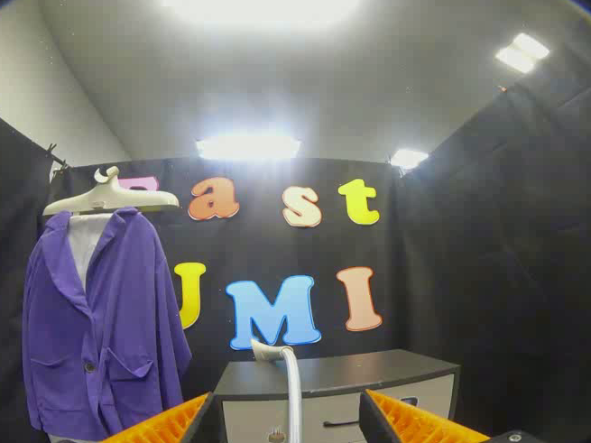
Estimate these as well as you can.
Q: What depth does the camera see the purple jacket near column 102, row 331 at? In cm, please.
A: I'd estimate 44.0 centimetres.
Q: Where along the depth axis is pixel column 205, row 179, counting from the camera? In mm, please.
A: About 1337 millimetres from the camera.
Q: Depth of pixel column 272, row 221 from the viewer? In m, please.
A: It's about 1.253 metres away.
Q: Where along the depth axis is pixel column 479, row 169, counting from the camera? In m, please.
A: Roughly 0.869 metres from the viewpoint.
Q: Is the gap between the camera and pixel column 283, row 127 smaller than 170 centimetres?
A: Nope.
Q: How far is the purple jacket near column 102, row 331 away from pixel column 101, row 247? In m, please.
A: About 0.199 metres, straight-line.
